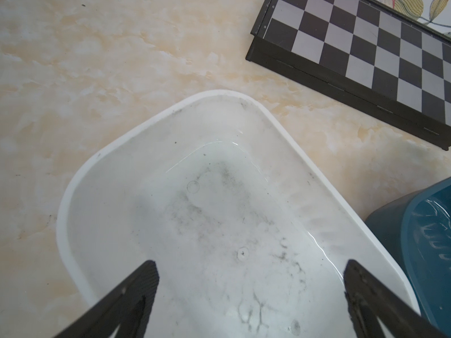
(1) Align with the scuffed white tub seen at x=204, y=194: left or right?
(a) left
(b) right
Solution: a
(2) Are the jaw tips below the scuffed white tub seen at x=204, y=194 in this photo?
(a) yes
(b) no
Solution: a
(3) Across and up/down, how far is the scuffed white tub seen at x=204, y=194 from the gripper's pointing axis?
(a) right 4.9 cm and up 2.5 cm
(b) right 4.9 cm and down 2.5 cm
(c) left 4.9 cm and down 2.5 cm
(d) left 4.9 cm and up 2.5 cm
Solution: c
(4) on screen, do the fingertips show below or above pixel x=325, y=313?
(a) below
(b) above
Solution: b
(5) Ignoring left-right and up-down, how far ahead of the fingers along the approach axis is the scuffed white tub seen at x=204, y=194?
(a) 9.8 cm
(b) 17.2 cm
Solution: a
